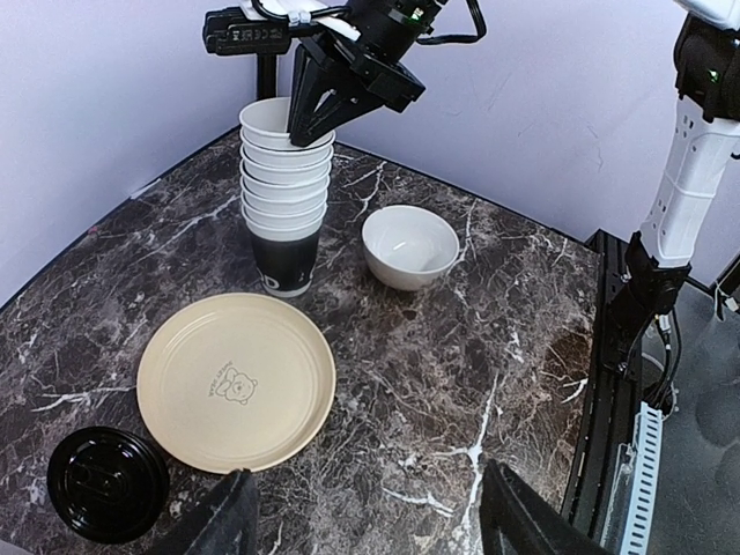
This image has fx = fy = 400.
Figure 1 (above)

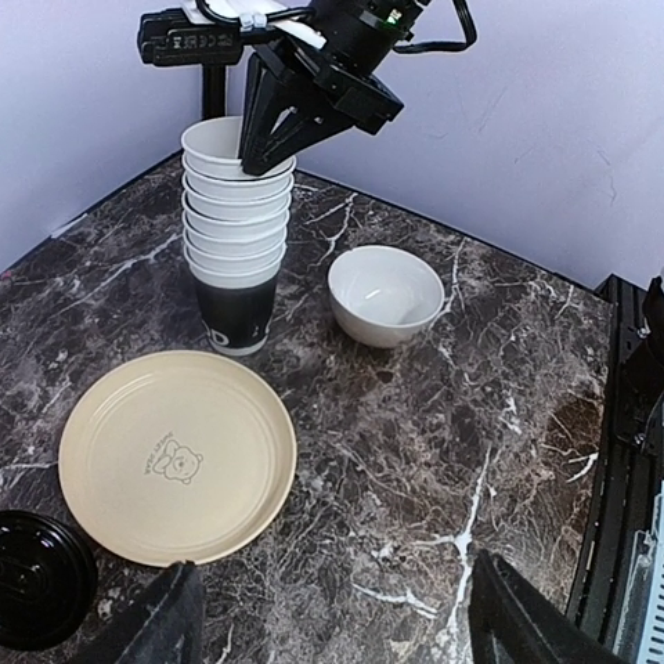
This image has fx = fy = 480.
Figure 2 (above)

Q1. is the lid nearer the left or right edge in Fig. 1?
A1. Left.

